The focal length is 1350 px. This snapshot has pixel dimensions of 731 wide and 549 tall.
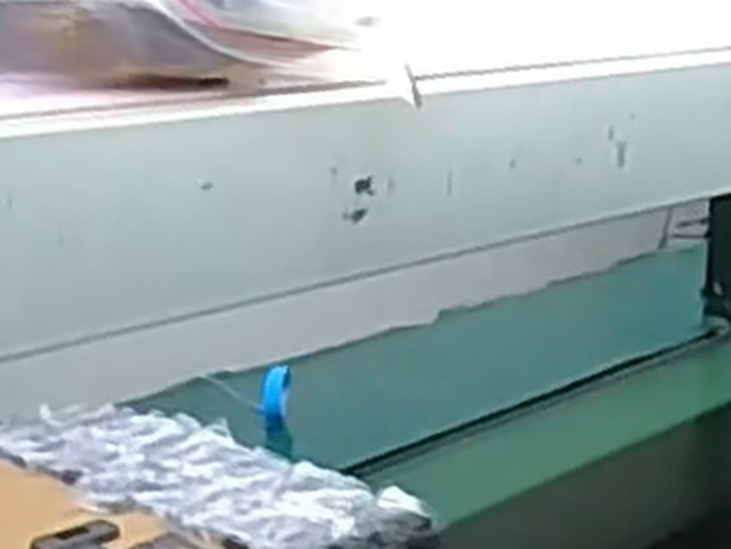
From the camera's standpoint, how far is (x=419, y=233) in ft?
1.252

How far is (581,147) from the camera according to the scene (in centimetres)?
43.3

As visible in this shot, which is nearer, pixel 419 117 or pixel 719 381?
pixel 419 117

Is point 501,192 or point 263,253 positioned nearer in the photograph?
point 263,253

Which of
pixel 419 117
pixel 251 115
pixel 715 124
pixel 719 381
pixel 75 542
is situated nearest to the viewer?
pixel 251 115

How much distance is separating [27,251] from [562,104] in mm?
192

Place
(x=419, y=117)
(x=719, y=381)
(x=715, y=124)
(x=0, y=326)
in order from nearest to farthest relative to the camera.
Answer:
(x=0, y=326), (x=419, y=117), (x=715, y=124), (x=719, y=381)

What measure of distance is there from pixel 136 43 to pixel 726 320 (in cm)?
165.4

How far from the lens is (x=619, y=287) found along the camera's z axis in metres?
2.345

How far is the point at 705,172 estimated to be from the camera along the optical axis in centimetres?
48.6

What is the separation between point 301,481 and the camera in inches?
51.42

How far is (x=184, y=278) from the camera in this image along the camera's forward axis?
32.4 cm

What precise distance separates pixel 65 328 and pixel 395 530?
36.10 inches

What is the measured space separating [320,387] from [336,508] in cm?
57.9

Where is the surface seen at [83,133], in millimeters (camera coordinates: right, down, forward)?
(-62, -31, 294)

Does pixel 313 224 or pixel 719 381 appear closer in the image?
pixel 313 224

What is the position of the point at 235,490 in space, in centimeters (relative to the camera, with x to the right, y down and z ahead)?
(-12.5, 20.5, 127.7)

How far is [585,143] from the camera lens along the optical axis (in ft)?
1.420

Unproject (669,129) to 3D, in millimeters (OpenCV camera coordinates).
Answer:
(103, -50, 466)

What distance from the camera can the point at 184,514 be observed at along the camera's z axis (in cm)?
123.4

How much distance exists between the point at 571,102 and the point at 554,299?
1.846 metres

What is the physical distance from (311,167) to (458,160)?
0.191 ft

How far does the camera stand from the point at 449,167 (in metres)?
0.386
